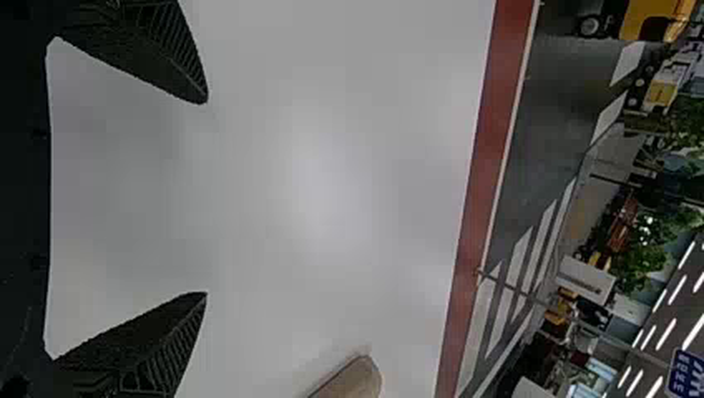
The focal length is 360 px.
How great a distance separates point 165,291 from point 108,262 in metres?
0.045

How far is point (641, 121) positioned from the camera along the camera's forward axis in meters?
6.720

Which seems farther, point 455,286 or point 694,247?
point 694,247

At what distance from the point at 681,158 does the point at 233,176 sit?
10.650m

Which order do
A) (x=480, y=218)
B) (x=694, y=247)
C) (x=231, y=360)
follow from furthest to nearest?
(x=694, y=247) → (x=480, y=218) → (x=231, y=360)

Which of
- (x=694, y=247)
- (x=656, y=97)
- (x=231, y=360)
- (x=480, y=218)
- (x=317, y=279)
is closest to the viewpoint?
(x=231, y=360)

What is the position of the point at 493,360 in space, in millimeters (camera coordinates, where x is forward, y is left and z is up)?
(5710, -2266, -2615)

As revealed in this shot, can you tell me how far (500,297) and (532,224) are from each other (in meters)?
1.019

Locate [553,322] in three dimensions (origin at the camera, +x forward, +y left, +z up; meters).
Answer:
(7.782, -4.397, -2.735)

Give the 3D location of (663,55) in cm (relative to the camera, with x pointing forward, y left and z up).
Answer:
(701.8, -613.0, 280.3)

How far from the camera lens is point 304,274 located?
0.346 meters

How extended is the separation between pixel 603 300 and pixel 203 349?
7.709 metres

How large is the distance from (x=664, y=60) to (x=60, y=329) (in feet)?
31.553

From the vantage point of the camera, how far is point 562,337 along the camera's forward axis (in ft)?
25.115

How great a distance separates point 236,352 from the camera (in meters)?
0.315

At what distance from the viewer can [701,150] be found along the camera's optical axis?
692.4cm

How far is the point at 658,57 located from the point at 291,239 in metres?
9.336

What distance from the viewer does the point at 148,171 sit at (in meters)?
0.209

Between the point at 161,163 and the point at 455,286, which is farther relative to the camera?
the point at 455,286

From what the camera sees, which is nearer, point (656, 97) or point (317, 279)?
point (317, 279)

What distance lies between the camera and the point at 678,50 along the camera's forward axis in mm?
7529

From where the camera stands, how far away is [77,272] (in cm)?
19.9

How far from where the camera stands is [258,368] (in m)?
0.344
